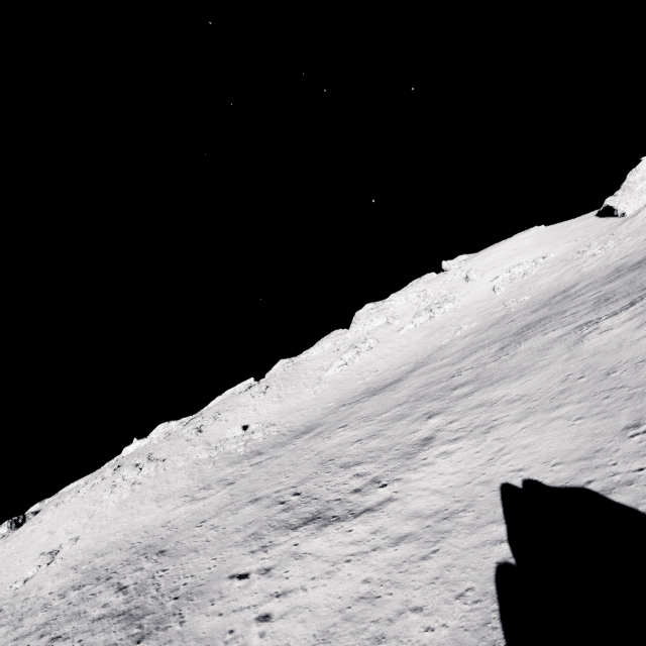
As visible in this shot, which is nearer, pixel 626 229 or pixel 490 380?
pixel 490 380

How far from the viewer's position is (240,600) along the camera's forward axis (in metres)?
13.3

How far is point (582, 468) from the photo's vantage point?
436 inches

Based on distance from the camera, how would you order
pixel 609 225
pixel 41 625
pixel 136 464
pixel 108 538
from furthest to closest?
pixel 609 225 → pixel 136 464 → pixel 108 538 → pixel 41 625

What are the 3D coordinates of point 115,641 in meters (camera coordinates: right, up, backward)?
(-9.05, -13.89, -14.09)

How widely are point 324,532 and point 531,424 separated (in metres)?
11.0

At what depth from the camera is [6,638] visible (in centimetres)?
2002

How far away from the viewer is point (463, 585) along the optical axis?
9.41 m

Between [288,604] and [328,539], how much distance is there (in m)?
3.16

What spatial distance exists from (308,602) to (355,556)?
7.61ft

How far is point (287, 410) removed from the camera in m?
47.8

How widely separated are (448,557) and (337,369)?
45312mm

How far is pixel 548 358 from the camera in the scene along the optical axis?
800 inches

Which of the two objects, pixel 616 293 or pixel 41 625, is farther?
pixel 616 293

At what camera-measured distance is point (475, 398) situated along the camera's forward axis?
20969 mm

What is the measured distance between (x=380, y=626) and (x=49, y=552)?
39.5m

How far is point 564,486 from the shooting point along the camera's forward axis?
1088 cm

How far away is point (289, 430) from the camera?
39938mm

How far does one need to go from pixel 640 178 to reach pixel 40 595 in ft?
302

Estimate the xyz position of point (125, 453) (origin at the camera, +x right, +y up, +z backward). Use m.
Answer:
(-37.06, -24.55, -60.66)

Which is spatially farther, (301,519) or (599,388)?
(301,519)

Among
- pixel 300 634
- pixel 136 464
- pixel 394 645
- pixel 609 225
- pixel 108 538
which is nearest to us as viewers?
pixel 394 645

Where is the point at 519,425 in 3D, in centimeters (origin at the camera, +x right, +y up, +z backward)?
(948, -495, -1560)
